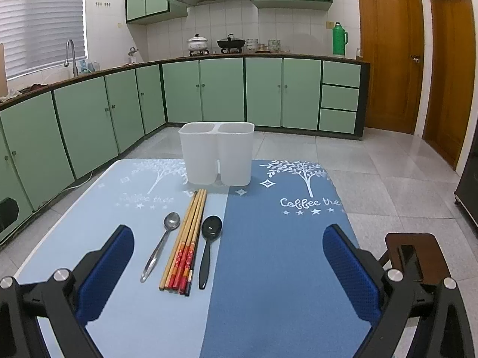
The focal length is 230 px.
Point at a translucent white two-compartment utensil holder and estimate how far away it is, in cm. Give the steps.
Position in the image: (208, 143)
Opposite edges: (182, 153), (252, 153)
Apparent size = 252 - 182 = 70 px
Actual size ~ 14.4 cm
Distance = focal length * actual size / apparent size = 230 * 14.4 / 70 = 47.3 cm
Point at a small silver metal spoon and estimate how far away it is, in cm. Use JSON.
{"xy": [172, 218], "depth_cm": 39.4}
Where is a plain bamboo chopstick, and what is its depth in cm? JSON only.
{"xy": [170, 259], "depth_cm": 31.4}
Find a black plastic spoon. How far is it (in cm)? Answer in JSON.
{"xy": [212, 225], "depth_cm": 36.8}
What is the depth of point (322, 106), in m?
2.00
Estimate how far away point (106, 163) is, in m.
1.76
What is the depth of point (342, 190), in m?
1.32
